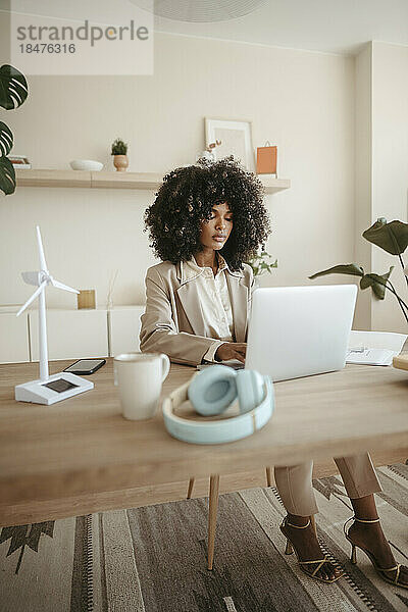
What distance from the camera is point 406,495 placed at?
2.07 meters

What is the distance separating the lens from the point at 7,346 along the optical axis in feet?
10.3

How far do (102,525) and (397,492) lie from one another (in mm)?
1178

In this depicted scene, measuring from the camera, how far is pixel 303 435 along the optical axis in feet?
2.77

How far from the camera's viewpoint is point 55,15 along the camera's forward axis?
3.42m

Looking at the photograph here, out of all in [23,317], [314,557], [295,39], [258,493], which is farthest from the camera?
[295,39]

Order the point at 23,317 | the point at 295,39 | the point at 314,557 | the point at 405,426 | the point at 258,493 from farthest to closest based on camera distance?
the point at 295,39, the point at 23,317, the point at 258,493, the point at 314,557, the point at 405,426

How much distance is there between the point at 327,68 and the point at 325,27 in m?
0.45

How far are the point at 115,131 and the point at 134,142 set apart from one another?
146 mm

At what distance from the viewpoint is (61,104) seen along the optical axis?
3.54m

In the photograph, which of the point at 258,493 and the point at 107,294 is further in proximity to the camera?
the point at 107,294

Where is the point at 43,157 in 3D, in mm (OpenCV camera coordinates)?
(-1095, -1012, 3510)

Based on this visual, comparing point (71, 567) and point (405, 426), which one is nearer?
point (405, 426)

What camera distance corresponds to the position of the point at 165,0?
1.67 meters

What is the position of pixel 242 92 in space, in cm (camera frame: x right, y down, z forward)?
(29, -160, 385)

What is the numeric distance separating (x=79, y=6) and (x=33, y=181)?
3.77 ft

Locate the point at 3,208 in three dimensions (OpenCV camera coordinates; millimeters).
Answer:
(-1360, -661, 3494)

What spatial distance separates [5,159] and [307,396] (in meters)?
2.40

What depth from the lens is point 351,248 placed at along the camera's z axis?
13.7ft

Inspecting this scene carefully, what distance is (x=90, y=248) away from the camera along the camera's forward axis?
3660 millimetres

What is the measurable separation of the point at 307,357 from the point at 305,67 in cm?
344

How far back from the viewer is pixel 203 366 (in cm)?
142

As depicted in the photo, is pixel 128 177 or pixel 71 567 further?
pixel 128 177
